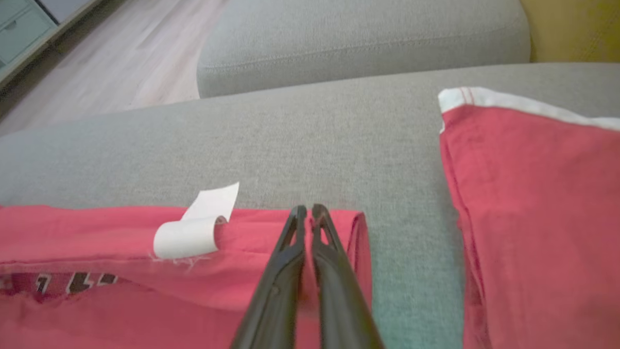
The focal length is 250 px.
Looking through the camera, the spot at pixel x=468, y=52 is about 0.358 m away.
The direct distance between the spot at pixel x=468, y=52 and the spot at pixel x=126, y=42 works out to 1.975 m.
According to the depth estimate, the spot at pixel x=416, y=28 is 0.363 m from the camera.
